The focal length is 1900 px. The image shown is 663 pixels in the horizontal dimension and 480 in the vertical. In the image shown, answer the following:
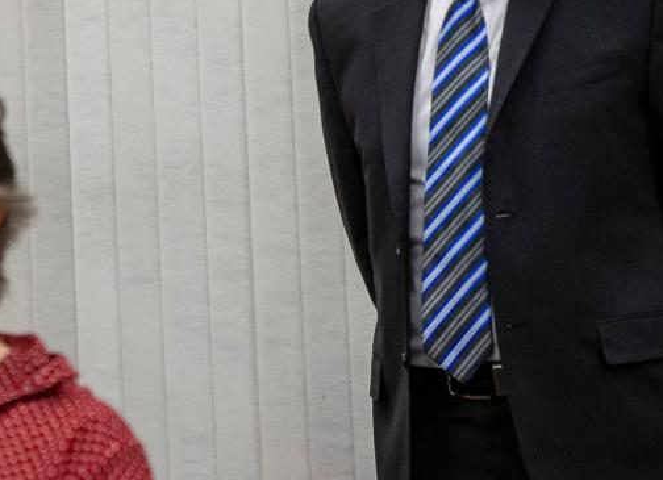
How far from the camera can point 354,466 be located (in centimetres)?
428

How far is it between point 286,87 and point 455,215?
5.14 feet

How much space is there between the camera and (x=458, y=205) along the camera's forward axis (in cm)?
285

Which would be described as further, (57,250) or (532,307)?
(57,250)

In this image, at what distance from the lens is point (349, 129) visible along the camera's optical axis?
320cm

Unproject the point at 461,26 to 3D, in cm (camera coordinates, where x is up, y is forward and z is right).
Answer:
(33, 293, 20)

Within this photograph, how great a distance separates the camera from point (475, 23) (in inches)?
115

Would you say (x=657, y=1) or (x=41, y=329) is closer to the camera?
(x=657, y=1)

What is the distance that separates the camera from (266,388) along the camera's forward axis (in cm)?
433

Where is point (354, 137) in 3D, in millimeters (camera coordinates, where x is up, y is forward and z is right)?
(167, 3104, 37)

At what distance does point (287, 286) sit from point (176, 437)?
0.45 m

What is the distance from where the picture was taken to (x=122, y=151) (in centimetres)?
445

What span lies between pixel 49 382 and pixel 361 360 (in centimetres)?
222

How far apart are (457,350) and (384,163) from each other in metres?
0.32

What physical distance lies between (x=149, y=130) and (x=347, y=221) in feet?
4.10

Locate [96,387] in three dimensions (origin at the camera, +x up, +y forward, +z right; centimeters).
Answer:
(-35, 447, -55)

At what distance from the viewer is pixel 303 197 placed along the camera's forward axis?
4.32 metres

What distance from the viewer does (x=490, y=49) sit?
9.53 feet

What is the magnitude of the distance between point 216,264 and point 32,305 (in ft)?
1.60

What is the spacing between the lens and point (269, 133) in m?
4.35

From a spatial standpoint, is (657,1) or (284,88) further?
(284,88)
